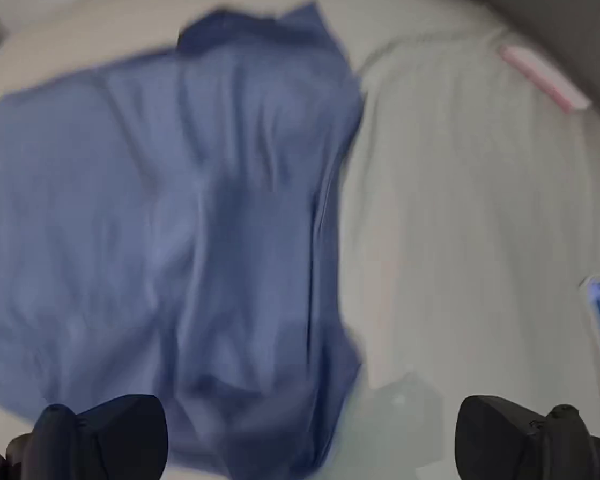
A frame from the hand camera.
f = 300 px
Question: How far off is the spot at pixel (59, 179) from whoever took this picture (meters)? Round it.
Answer: Maybe 0.23 meters.

Question: Tell me how far it is between the spot at pixel (195, 69) and the spot at pixel (59, 179). Report lengths in meters. Round it.
Answer: approx 0.20 meters

Question: In terms of distance to the camera, which is greater: the spot at pixel (81, 92) or the spot at pixel (536, 363)?
Answer: The spot at pixel (81, 92) is the farther one.

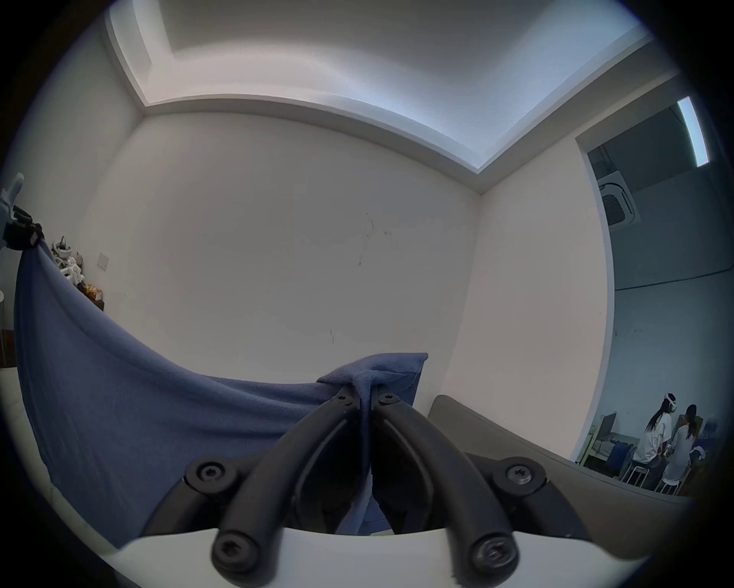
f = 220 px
Question: How far off is the spot at pixel (287, 265) from whoever took this picture (meters)? Round it.
Answer: Maybe 1.02 meters.

Question: Tell me how far it is between the spot at pixel (358, 209) and the spot at pixel (302, 211). Report lengths in meters. Round it.
Answer: approx 0.31 meters

Question: In terms of distance to the camera, which is greater: the spot at pixel (411, 114) or the spot at pixel (236, 377)?
Answer: The spot at pixel (411, 114) is the farther one.

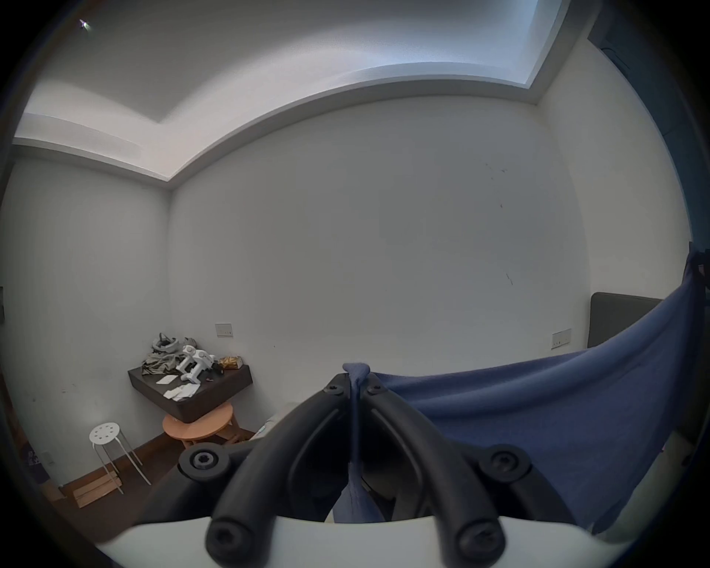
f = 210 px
Question: How far off is the spot at pixel (492, 355) from whoever took this picture (meters)? Round it.
Answer: Maybe 0.92 meters.

Question: Tell me how far it is between the spot at pixel (325, 294) and the spot at pixel (377, 257). Report lengths in meters. Round it.
Answer: approx 0.33 meters

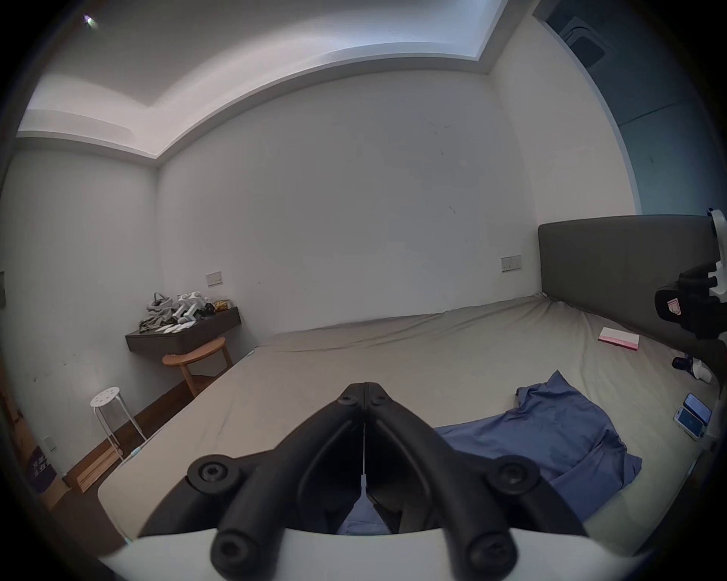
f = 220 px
Question: How far off is the spot at pixel (341, 106) from whoever took this picture (meters)? Round it.
Answer: Maybe 1.14 meters.

Question: Tell me how far it is between the spot at pixel (398, 244) and the spot at pixel (341, 106). Report lengths in meters. Round it.
Answer: approx 1.09 meters

